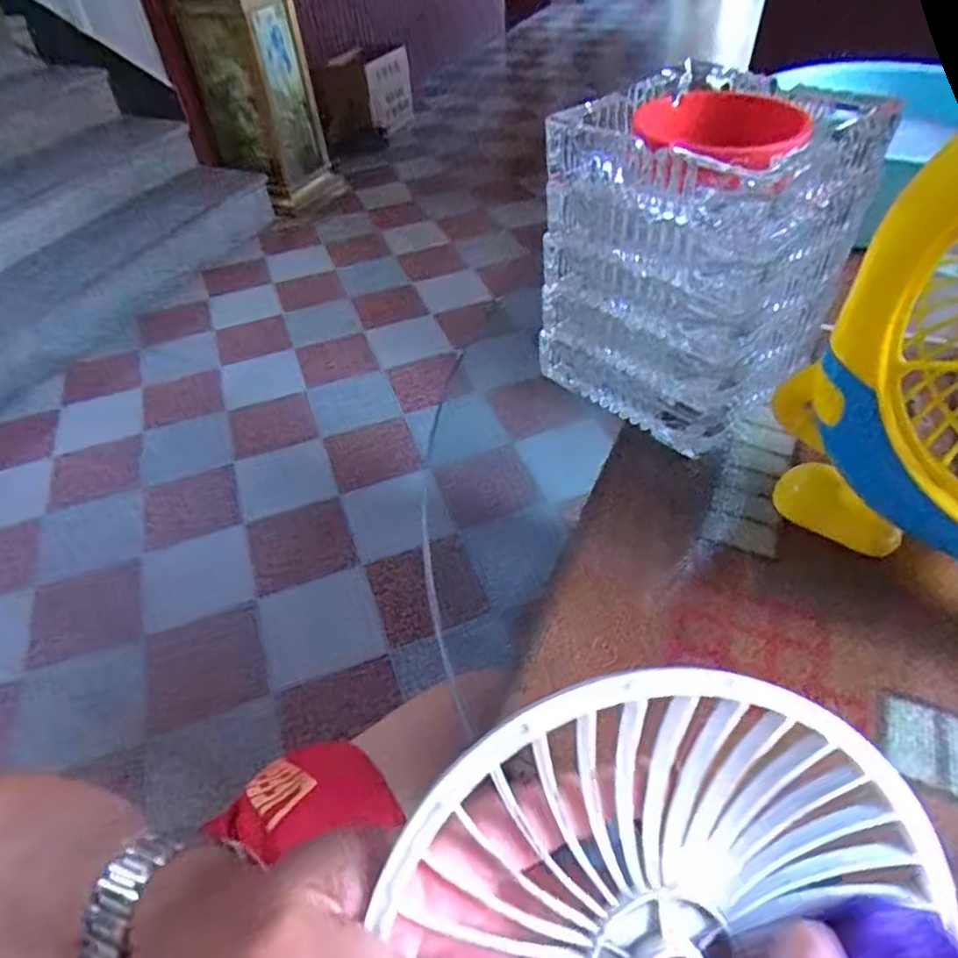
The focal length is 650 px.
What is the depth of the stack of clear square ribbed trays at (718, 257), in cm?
42.9
